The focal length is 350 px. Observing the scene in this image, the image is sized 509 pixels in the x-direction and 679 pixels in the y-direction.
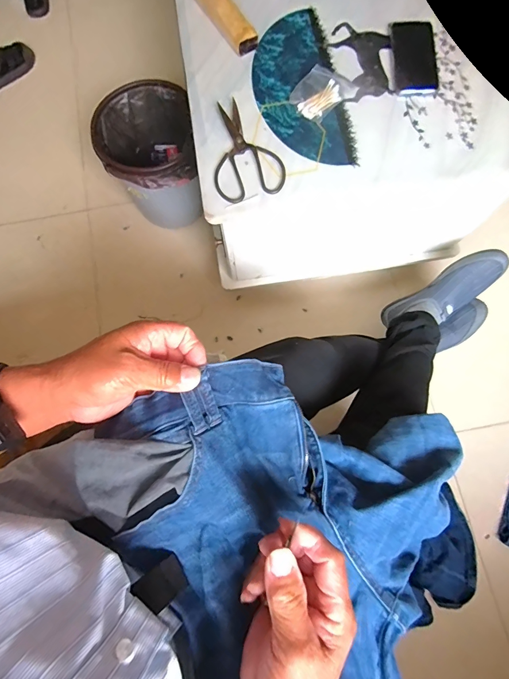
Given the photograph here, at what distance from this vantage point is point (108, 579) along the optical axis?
0.269 meters

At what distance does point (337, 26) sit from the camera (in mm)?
679

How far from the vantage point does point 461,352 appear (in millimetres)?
1147

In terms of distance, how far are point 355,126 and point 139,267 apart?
659mm

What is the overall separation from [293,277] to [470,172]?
404 mm

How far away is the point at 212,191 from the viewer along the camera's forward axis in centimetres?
57.9

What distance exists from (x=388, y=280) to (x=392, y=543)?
74.1 cm

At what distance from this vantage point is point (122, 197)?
1.090 m

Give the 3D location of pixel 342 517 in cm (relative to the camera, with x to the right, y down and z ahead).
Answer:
(9.3, 18.8, 37.2)

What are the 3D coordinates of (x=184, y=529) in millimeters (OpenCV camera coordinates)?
(-67, 182, 336)

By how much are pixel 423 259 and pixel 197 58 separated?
67.3cm

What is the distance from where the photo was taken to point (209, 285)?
37.85 inches

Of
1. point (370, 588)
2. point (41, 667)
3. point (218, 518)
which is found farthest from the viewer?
point (370, 588)

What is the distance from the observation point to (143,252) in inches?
39.67

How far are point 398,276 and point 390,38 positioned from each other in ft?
1.693

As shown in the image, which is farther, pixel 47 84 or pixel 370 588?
pixel 47 84

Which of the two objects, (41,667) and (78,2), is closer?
(41,667)

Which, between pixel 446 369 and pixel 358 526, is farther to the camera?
pixel 446 369

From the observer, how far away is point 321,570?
28.0cm

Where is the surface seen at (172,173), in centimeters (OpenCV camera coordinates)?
(-17.6, -35.6, 75.6)

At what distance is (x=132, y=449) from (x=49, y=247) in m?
0.908

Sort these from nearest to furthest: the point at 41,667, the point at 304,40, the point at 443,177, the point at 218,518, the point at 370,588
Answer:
the point at 41,667 → the point at 218,518 → the point at 370,588 → the point at 443,177 → the point at 304,40

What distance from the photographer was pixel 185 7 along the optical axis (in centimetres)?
68.5
